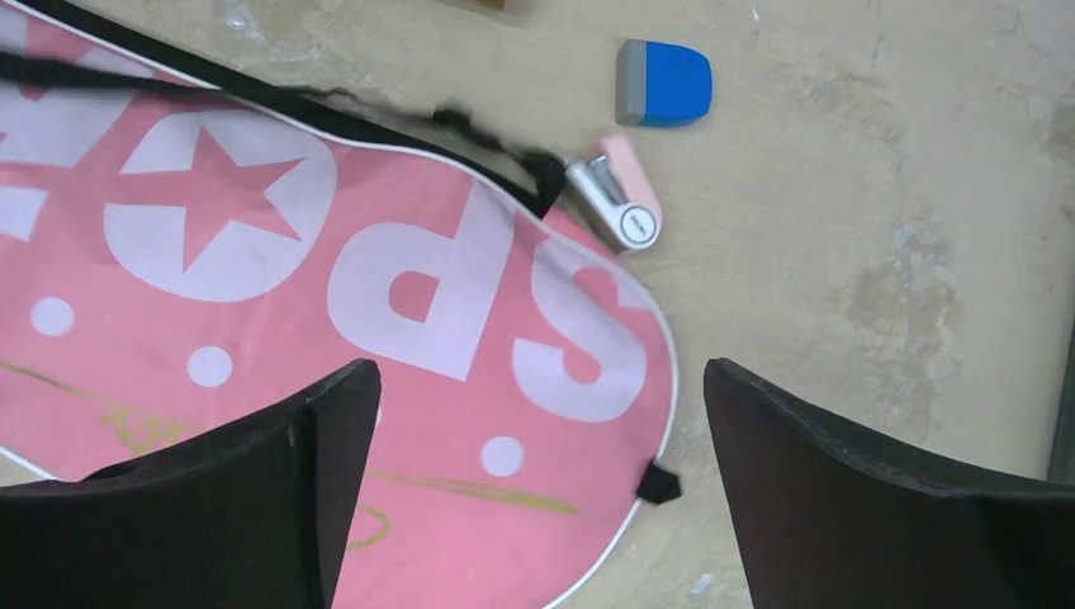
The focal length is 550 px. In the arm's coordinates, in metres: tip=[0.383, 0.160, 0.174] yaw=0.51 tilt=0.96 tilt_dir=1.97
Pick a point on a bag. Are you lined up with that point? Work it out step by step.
Bag: pixel (251, 241)
Where the gripper would land if lowered vertically: (503, 358)
Offset right in the picture ≈ -0.115 m
Offset up in the picture ≈ 0.053 m
Picture right, in the arm's axes = (cos(yaw), sin(yaw)) = (cos(0.51), sin(0.51)) = (0.873, 0.488)
Picture up, in the arm's axes = (-sin(yaw), cos(yaw)) = (-0.488, 0.873)
Move = offset right × picture right + offset up × picture up = -0.115 × (0.873, 0.488) + 0.053 × (-0.488, 0.873) = (-0.126, -0.010) m
Goal = tip + move = (0.383, 0.160) + (-0.126, -0.010) = (0.257, 0.150) m
Distance to move = √((-0.126)² + (-0.010)²) = 0.126 m
Lined up (within 0.02 m)? 0.126 ≥ 0.02, so no
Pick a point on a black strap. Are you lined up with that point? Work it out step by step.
Black strap: pixel (65, 79)
Where the gripper would land if lowered vertically: (503, 358)
Offset right in the picture ≈ -0.200 m
Offset up in the picture ≈ 0.127 m
Picture right, in the arm's axes = (cos(yaw), sin(yaw)) = (cos(0.51), sin(0.51)) = (0.873, 0.488)
Picture up, in the arm's axes = (-sin(yaw), cos(yaw)) = (-0.488, 0.873)
Move = offset right × picture right + offset up × picture up = -0.200 × (0.873, 0.488) + 0.127 × (-0.488, 0.873) = (-0.237, 0.013) m
Goal = tip + move = (0.383, 0.160) + (-0.237, 0.013) = (0.146, 0.173) m
Distance to move = √((-0.237)² + 0.013²) = 0.237 m
Lined up (within 0.02 m)? 0.237 ≥ 0.02, so no
